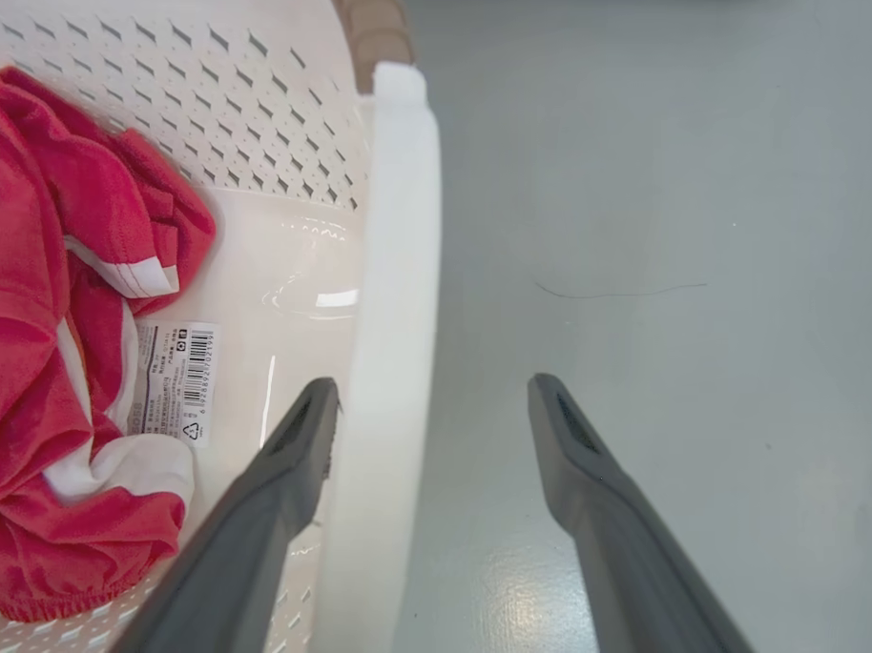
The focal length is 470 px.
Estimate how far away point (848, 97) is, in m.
0.204
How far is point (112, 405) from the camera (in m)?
0.192
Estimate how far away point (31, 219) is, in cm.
15.8
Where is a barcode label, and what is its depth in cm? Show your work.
Pixel: (172, 403)
Edge pixels: (137, 378), (213, 386)
Apparent span = sqrt((213 - 137)**2 + (386 - 378)**2) = 76 px
Physical span ~ 3.4 cm
Depth = focal length * physical span / apparent span = 470 * 3.4 / 76 = 21.0 cm
